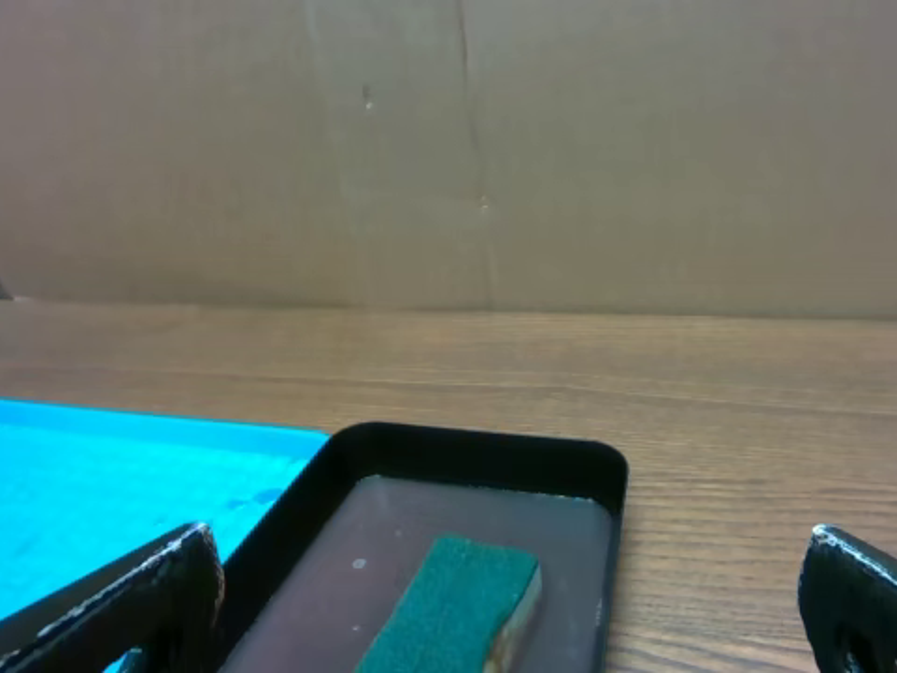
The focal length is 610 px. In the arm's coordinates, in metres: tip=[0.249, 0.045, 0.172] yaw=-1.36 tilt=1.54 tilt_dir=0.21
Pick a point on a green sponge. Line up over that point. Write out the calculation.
Green sponge: at (451, 632)
Spot straight below the gripper: below the picture
Gap right in the picture ~ -0.035 m
Gap up in the picture ~ 0.106 m
Picture right, in the arm's axes = (cos(yaw), sin(yaw)) = (cos(-1.36), sin(-1.36)) = (0.209, -0.978)
Picture up, in the arm's axes = (-sin(yaw), cos(yaw)) = (0.978, 0.209)
Move = gap right * picture right + gap up * picture up = -0.035 * (0.209, -0.978) + 0.106 * (0.978, 0.209) = (0.096, 0.056) m
New position = tip + move = (0.249, 0.045) + (0.096, 0.056) = (0.345, 0.101) m
Length of the move = sqrt(0.096**2 + 0.056**2) = 0.111 m
Lined up before moving (within 0.02 m)? 0.111 >= 0.02, so no
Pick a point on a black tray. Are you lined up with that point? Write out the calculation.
Black tray: at (402, 485)
Spot straight below the gripper: below the picture
Gap right in the picture ~ -0.081 m
Gap up in the picture ~ 0.241 m
Picture right, in the arm's axes = (cos(yaw), sin(yaw)) = (cos(-1.36), sin(-1.36)) = (0.209, -0.978)
Picture up, in the arm's axes = (-sin(yaw), cos(yaw)) = (0.978, 0.209)
Move = gap right * picture right + gap up * picture up = -0.081 * (0.209, -0.978) + 0.241 * (0.978, 0.209) = (0.219, 0.130) m
New position = tip + move = (0.249, 0.045) + (0.219, 0.130) = (0.468, 0.175) m
Length of the move = sqrt(0.219**2 + 0.130**2) = 0.255 m
Lined up (within 0.02 m)? 0.255 >= 0.02, so no
